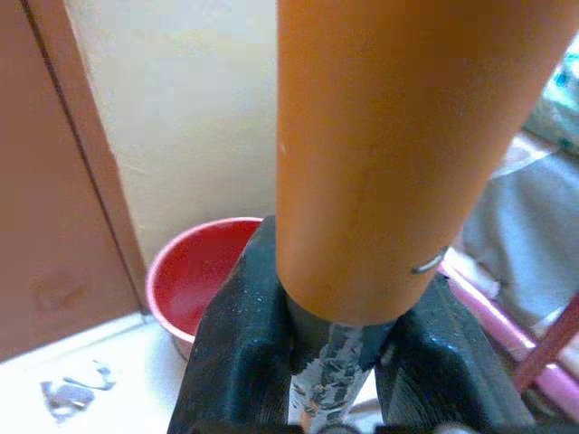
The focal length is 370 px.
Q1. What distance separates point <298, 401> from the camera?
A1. Roughly 84 mm from the viewpoint.

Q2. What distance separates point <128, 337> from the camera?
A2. Roughly 833 mm from the viewpoint.

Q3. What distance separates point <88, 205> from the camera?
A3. Roughly 618 mm from the viewpoint.

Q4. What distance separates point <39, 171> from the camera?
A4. Roughly 543 mm from the viewpoint.

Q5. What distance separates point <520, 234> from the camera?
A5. Roughly 536 mm from the viewpoint.

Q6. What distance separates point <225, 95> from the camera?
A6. Roughly 602 mm from the viewpoint.

